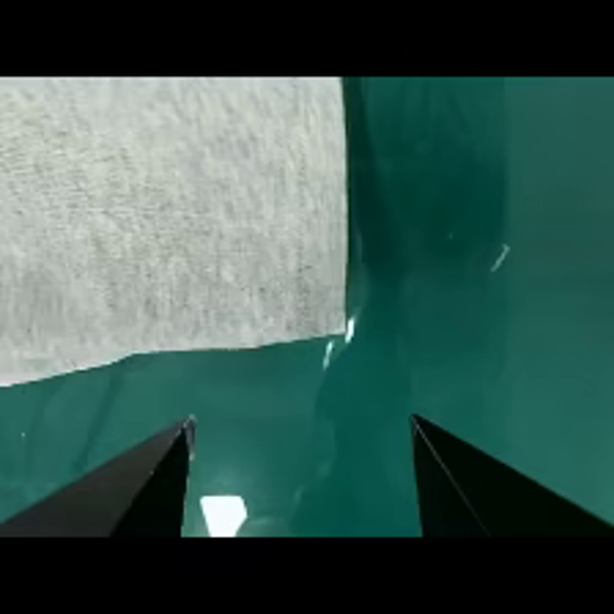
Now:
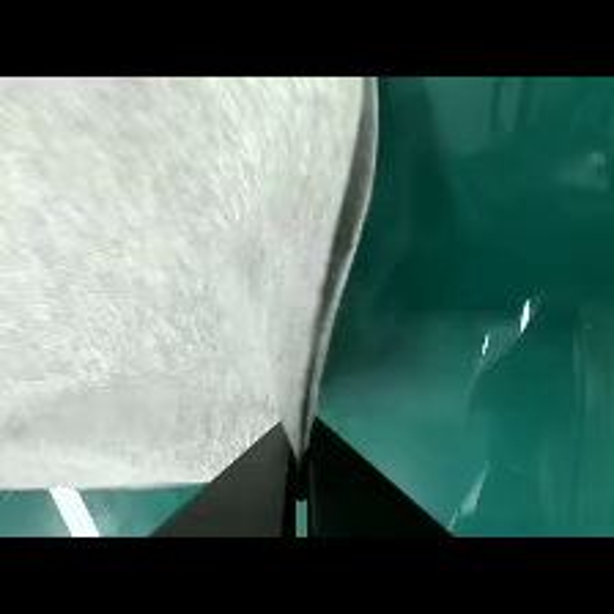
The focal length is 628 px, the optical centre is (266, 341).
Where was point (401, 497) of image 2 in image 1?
on the gripper
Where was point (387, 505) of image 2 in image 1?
on the gripper
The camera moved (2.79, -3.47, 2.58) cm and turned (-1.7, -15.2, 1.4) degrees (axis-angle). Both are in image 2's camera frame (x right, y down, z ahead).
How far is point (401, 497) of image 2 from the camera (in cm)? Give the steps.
Match in image 1: it moves with the camera, so can't triangulate
Depth by eye ≈ 12.0 cm
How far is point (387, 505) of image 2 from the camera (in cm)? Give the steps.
Match in image 1: it moves with the camera, so can't triangulate
Depth by eye ≈ 11.6 cm
